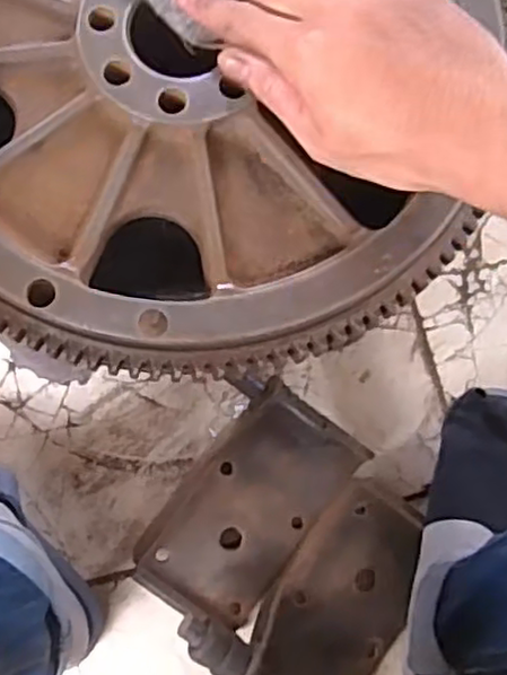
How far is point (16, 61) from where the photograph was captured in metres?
0.35

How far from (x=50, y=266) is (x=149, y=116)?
0.278ft

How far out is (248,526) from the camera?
652mm

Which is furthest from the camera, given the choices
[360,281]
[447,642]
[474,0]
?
[447,642]

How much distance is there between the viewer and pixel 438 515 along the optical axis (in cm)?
63.4

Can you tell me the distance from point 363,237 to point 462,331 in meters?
0.39

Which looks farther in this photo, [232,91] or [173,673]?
[173,673]

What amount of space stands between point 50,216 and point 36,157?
28 mm

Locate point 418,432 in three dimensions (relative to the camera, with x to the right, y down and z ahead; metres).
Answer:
(0.142, 0.083, 0.685)

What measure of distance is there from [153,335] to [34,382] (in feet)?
1.25

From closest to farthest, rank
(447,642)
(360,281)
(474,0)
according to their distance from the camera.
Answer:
(360,281)
(474,0)
(447,642)

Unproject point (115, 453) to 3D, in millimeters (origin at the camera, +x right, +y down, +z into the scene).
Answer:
(-123, 102, 659)

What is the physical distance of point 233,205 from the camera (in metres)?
0.35

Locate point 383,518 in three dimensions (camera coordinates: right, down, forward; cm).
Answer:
(10.5, 15.0, 64.8)

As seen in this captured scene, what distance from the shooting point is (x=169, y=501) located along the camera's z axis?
0.65 metres

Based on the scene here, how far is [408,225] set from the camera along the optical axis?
1.107 ft

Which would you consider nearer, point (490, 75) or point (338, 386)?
point (490, 75)

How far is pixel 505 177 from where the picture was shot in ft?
0.94

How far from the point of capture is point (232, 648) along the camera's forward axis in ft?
1.93

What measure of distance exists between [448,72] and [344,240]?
81 millimetres

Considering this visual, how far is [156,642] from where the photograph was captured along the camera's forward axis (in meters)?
0.64

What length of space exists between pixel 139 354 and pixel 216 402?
355 mm

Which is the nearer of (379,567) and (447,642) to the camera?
(447,642)
